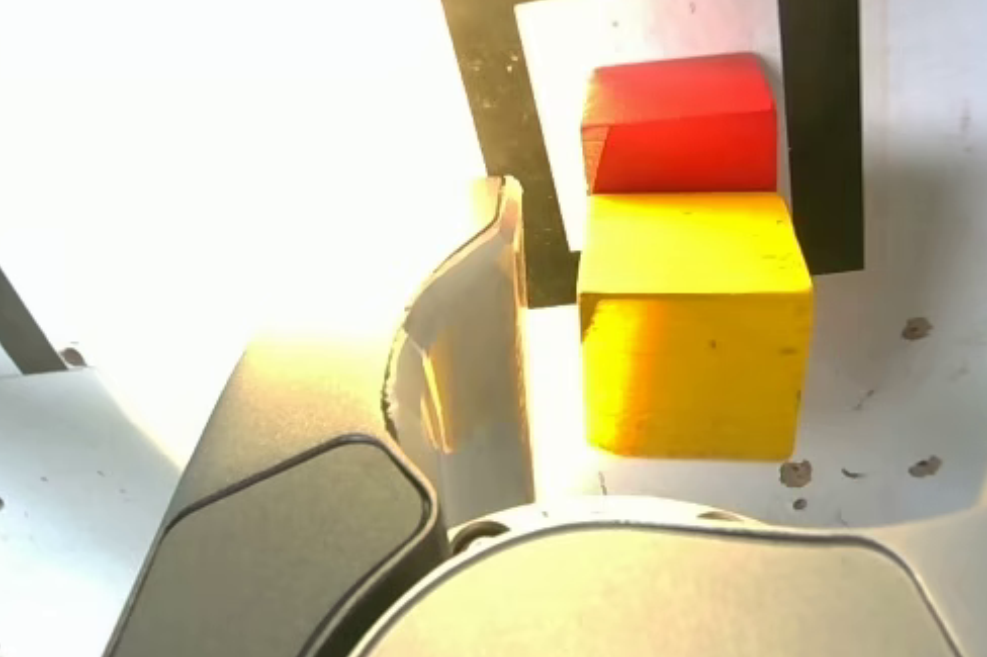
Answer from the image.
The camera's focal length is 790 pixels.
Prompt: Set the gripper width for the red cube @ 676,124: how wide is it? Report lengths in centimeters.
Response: 3.9 cm

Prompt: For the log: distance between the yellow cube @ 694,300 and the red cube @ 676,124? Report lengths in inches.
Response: 1.7 in

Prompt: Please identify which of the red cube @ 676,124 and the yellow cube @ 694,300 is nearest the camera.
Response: The yellow cube

